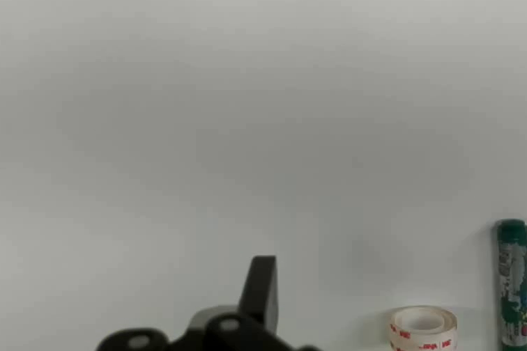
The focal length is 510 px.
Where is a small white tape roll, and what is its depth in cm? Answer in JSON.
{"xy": [423, 334], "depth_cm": 31.9}
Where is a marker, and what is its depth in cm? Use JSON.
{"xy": [514, 296], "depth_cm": 33.5}
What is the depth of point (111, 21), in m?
0.31
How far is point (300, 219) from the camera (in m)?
0.34
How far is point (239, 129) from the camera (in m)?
0.33
